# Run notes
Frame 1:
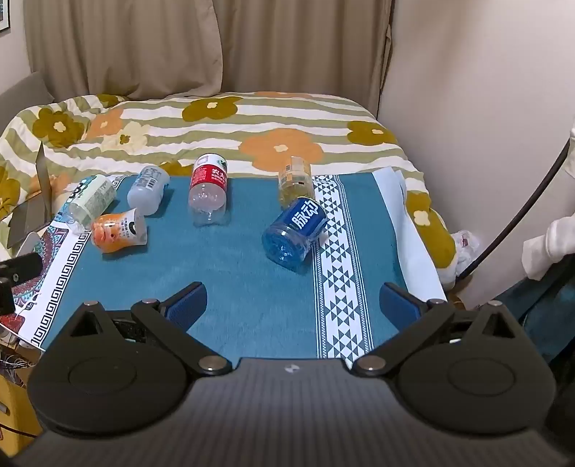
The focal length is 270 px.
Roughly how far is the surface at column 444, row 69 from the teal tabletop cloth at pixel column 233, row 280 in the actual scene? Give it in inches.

The distance is about 40.6 inches.

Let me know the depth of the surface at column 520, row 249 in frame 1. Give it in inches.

The surface at column 520, row 249 in frame 1 sits about 21.6 inches away.

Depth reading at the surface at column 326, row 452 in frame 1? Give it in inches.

Approximately 1.3 inches.

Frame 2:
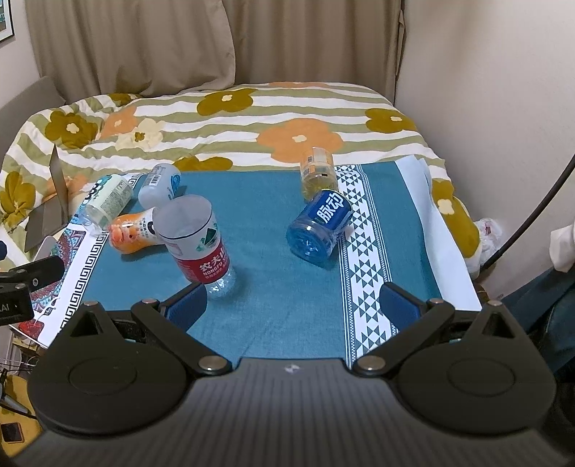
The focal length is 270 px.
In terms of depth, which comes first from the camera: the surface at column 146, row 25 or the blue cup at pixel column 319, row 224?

The nearer one is the blue cup at pixel column 319, row 224.

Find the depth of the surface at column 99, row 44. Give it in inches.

Close to 38.4 inches.

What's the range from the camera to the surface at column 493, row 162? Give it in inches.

It's roughly 26.3 inches from the lens.

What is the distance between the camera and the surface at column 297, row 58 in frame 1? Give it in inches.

The surface at column 297, row 58 in frame 1 sits about 49.3 inches away.

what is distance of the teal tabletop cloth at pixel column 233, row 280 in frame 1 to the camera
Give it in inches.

The camera is 14.3 inches from the teal tabletop cloth at pixel column 233, row 280 in frame 1.

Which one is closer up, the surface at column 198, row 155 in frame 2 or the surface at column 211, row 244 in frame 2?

Going with the surface at column 211, row 244 in frame 2.

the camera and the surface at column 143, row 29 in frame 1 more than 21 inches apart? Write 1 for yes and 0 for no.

1

